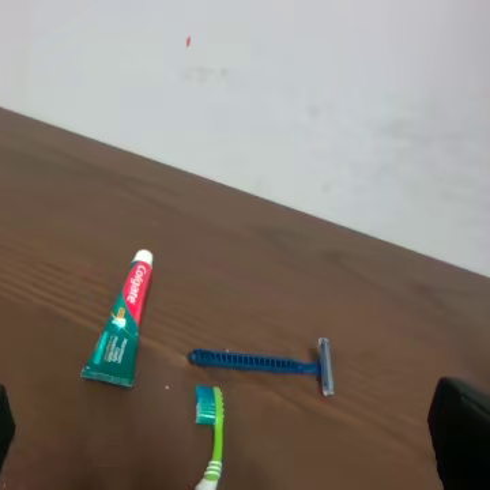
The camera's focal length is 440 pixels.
Of the two upright gridlines in a rule-of-thirds overlay, which one, left or right, is closer to the toothpaste tube? -> Left.
Suppose the image is mirrored across its vertical midline. Is the toothpaste tube then right or left of centre? -> Right.
